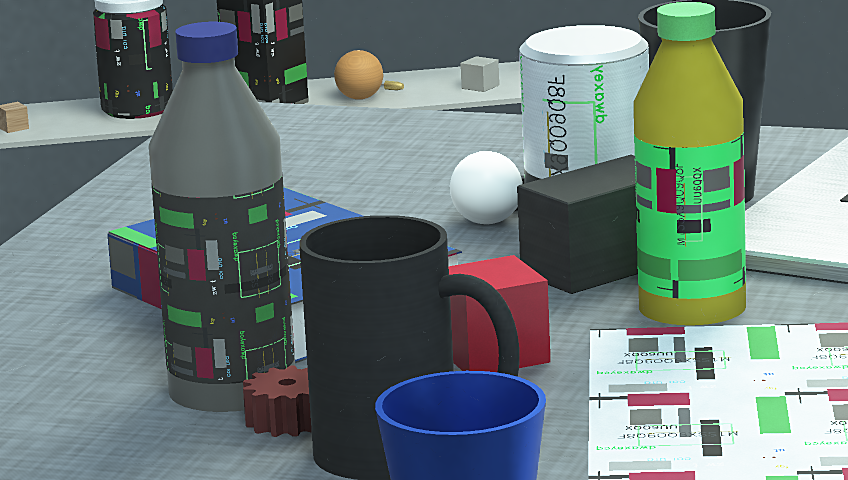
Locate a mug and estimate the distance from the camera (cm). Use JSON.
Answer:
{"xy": [380, 327], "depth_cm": 139.1}

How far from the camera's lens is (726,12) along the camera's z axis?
179.5cm

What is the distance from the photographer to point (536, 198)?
165.1cm

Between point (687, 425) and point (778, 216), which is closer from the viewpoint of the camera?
point (687, 425)

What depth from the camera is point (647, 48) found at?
1.72 metres

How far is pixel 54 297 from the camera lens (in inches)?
66.25

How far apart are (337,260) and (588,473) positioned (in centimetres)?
15.6

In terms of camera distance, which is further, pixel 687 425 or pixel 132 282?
pixel 132 282

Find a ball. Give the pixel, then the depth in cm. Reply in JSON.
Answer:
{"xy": [485, 187], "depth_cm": 174.2}

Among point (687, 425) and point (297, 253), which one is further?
point (297, 253)

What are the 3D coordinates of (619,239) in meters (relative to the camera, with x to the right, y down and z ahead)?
(0.108, 0.000, 1.657)

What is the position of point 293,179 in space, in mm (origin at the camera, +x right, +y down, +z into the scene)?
(-81, -38, 1869)

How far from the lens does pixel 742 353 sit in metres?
1.55

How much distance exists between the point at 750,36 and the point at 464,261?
212mm

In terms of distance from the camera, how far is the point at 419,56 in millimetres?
5656

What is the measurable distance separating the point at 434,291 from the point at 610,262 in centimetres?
27.5

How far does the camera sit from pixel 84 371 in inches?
61.84

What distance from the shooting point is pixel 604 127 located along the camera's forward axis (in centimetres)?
170.7

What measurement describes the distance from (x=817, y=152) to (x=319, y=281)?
0.56 m
